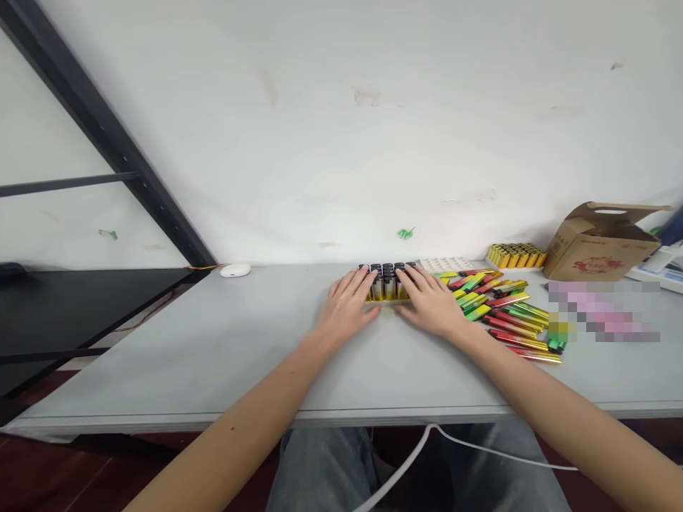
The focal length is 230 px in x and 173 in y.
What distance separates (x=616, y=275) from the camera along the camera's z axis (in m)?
0.365

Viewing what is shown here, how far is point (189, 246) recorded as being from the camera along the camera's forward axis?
2.036ft

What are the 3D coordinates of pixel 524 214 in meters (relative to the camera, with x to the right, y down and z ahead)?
(0.418, -0.127, 0.445)

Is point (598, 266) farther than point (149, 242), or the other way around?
point (149, 242)

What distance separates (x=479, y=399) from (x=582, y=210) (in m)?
0.493

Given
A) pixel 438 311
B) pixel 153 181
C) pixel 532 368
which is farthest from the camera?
pixel 153 181

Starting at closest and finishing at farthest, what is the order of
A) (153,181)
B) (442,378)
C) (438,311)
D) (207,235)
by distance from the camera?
(442,378)
(438,311)
(153,181)
(207,235)

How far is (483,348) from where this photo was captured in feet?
0.842

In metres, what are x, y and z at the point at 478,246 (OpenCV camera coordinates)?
(0.351, -0.034, 0.524)

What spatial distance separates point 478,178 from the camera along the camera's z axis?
41.4 centimetres

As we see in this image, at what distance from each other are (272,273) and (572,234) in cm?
70.1

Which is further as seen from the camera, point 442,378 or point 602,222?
point 602,222

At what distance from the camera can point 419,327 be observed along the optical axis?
1.105ft

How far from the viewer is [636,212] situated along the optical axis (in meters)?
0.328

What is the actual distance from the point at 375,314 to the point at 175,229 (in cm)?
51.0

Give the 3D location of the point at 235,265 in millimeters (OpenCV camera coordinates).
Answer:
(-245, 31, 614)

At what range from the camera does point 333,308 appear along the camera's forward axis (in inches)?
14.04

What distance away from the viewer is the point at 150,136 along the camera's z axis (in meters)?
0.500

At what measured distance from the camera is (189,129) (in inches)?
18.84

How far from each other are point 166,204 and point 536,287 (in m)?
0.807

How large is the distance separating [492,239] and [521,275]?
0.133m

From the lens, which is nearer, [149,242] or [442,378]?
[442,378]

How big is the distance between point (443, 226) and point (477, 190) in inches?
4.89
